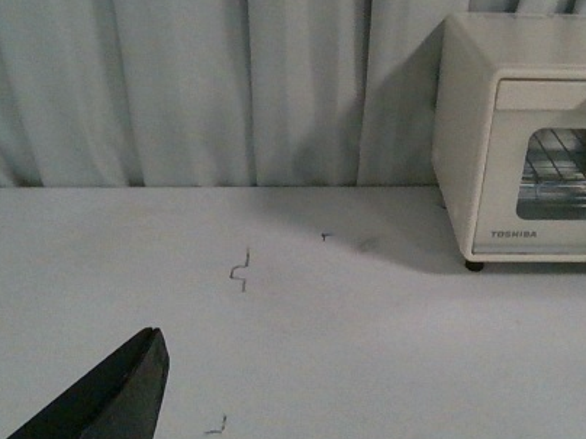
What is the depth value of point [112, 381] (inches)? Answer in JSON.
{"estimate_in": 3.3}
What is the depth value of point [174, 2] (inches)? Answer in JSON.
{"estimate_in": 21.8}
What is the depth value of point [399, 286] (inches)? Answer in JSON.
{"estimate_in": 20.4}
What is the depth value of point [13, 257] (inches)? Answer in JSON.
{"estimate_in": 22.4}
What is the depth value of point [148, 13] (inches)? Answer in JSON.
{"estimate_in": 22.0}
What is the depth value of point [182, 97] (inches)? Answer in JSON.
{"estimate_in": 24.0}
